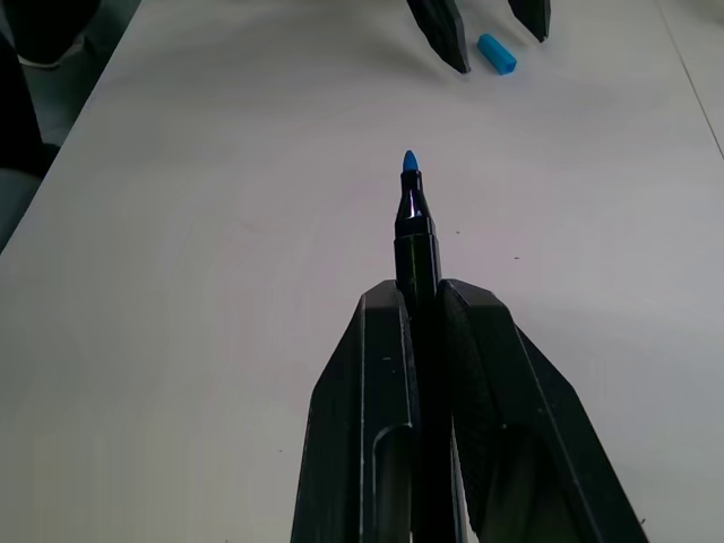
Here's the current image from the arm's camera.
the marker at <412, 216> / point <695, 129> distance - 31.3 cm.
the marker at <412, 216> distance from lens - 10.0 cm.
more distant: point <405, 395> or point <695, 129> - Point <695, 129>.
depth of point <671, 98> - 32.0 cm.
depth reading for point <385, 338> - 7.1 cm.
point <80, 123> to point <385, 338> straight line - 28.5 cm.
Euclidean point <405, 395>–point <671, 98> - 37.1 cm.
